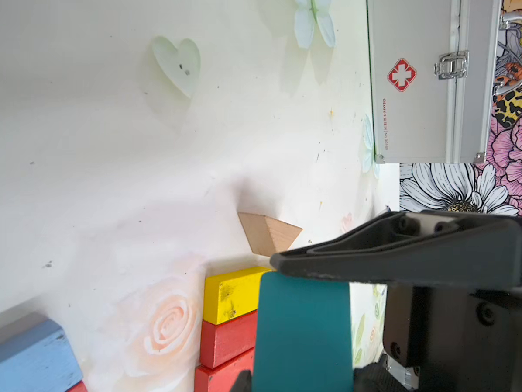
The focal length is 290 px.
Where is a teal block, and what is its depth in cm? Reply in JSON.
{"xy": [303, 374], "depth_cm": 9.3}
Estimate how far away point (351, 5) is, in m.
0.378
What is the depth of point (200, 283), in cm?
21.5
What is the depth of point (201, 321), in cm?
21.9
